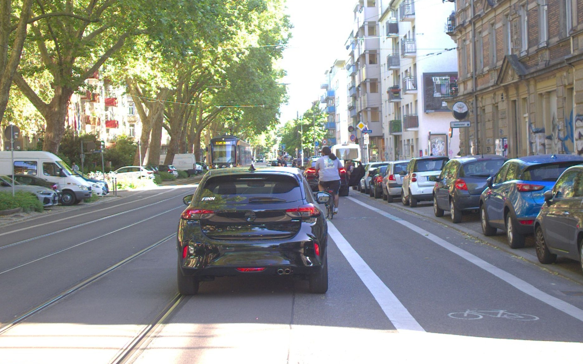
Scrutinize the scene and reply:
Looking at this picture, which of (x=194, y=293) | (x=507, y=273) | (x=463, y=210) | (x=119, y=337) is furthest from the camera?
(x=463, y=210)

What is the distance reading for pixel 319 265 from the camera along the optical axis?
1146 centimetres

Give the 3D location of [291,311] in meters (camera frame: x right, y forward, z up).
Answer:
(0.00, 10.99, -1.31)

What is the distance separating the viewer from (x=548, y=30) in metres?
41.5

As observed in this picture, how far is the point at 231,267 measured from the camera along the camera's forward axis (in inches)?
433

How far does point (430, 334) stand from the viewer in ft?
31.7

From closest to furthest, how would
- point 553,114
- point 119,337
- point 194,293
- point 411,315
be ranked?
1. point 119,337
2. point 411,315
3. point 194,293
4. point 553,114

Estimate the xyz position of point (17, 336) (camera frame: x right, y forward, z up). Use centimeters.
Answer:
(-247, 969, -138)

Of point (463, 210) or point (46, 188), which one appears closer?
point (463, 210)

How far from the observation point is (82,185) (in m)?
48.5

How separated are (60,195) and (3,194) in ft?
12.7

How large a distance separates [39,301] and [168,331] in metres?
2.92

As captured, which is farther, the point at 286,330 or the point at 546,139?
the point at 546,139

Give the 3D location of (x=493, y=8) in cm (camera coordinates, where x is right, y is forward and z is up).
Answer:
(956, 5090, 812)

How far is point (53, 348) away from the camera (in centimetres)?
907

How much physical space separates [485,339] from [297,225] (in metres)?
2.78

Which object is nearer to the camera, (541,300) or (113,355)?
(113,355)

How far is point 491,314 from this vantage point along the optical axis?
11.0 m

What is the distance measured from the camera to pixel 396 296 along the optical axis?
40.4 ft

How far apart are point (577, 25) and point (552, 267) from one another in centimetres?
2427

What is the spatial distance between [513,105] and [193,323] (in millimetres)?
39972

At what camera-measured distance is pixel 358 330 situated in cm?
994

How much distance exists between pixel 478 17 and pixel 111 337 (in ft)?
158
